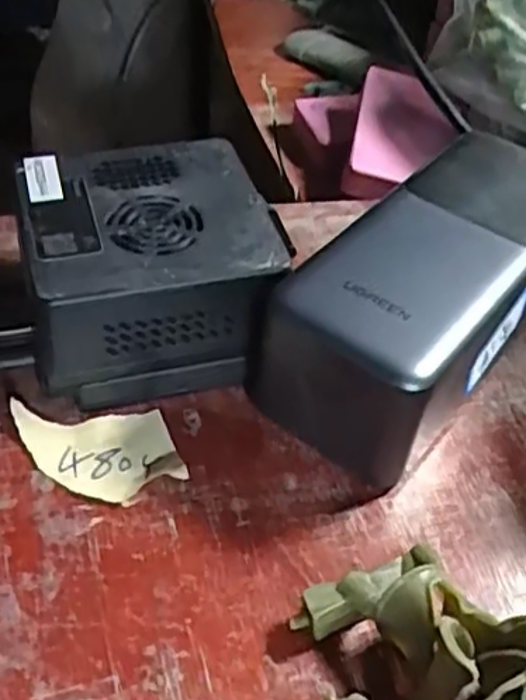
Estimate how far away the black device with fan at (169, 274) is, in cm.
26.7
